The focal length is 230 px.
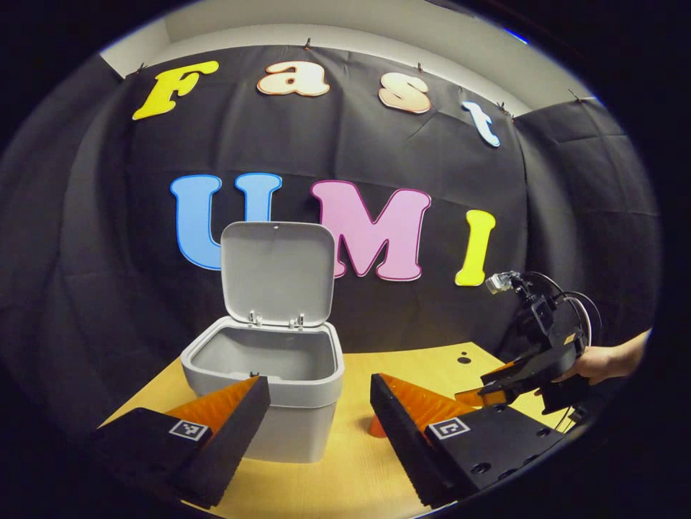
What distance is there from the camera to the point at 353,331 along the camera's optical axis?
29.04 inches

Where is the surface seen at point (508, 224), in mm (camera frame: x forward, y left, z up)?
(754, -667, 165)

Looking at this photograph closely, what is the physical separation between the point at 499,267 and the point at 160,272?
4.104 ft

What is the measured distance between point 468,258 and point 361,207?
0.444 metres

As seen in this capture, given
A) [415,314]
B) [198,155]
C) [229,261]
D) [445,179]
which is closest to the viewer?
[229,261]

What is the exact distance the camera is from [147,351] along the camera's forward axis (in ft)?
1.994

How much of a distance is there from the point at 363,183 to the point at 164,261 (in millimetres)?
672

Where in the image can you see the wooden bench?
(355,462)

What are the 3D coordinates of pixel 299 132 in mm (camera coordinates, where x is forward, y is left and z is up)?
(556, 119, 415)

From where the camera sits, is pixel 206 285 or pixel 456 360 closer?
pixel 206 285

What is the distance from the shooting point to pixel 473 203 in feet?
2.303

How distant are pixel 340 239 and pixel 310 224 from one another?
0.958 feet

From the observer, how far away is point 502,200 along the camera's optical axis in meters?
0.724

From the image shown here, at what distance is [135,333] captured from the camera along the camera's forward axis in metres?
0.576

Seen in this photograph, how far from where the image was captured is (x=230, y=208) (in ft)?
1.873

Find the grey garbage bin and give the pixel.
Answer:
(273, 388)

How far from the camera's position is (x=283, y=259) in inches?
14.59

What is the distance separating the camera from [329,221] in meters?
0.632
